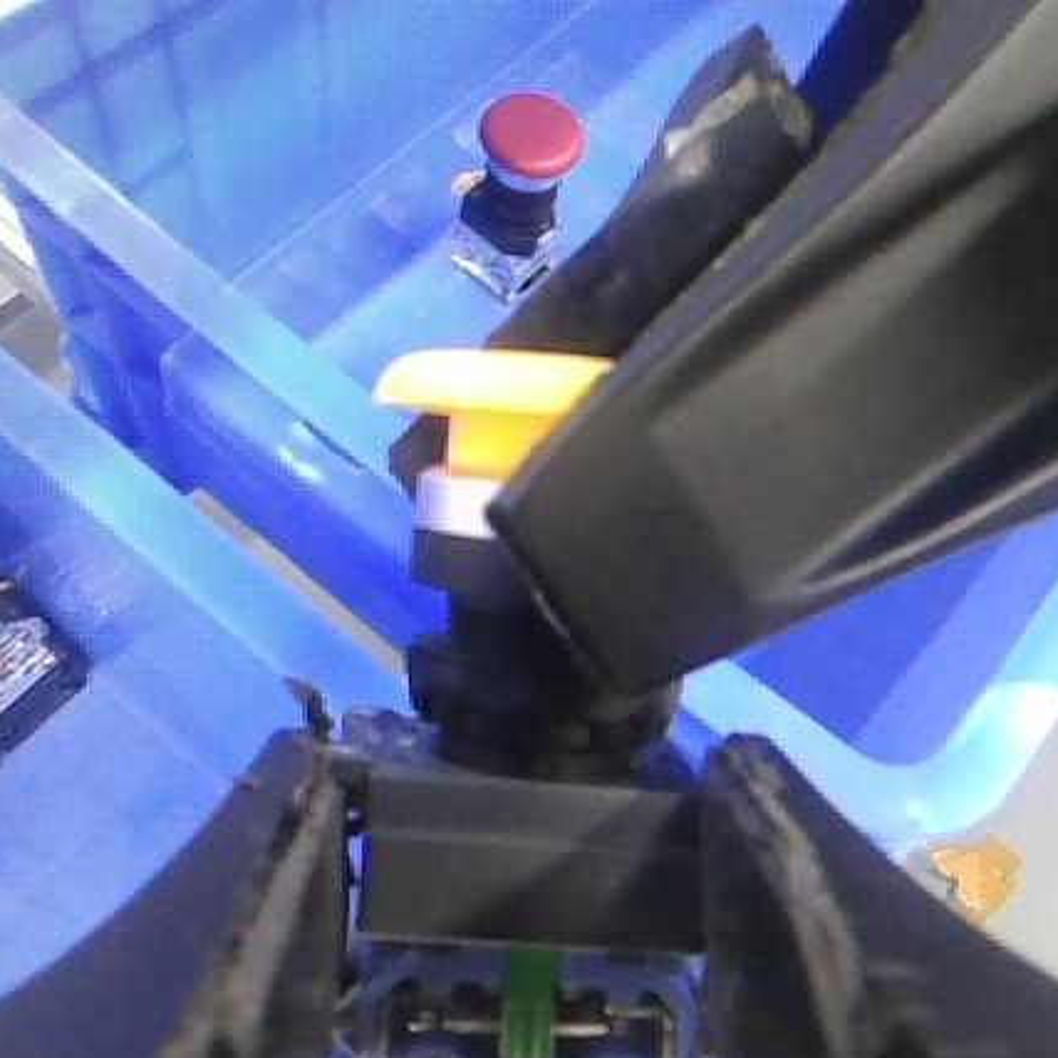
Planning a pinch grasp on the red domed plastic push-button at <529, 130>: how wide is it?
About 3.7 cm.
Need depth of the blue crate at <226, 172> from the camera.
About 43.5 cm.
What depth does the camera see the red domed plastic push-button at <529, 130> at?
About 43.6 cm.
